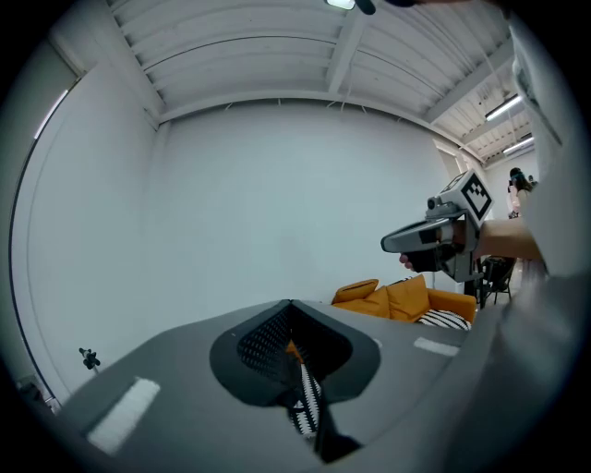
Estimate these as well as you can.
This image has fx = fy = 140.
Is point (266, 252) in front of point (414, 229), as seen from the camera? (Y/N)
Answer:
N
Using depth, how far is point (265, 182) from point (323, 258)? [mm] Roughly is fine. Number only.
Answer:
811
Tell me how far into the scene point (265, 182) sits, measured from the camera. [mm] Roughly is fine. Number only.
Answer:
1141
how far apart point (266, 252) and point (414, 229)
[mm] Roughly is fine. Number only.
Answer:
1007
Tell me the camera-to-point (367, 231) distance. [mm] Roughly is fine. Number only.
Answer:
1212
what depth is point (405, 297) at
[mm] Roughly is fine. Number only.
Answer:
934
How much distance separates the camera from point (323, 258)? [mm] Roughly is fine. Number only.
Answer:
1130
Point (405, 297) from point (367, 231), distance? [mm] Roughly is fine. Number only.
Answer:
672
